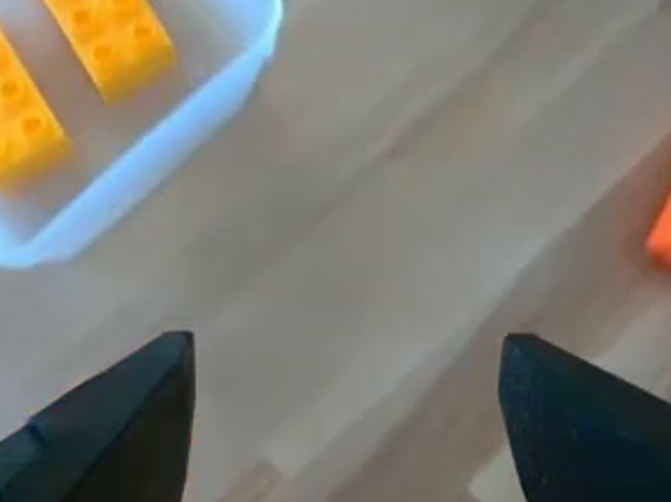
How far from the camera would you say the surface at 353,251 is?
28.4 cm

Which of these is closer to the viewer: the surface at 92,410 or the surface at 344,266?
the surface at 92,410

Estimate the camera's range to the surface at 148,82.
28.4 cm

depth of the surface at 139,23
26.3 cm

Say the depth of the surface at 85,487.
6.2 cm

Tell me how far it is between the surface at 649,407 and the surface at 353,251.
20.3 cm

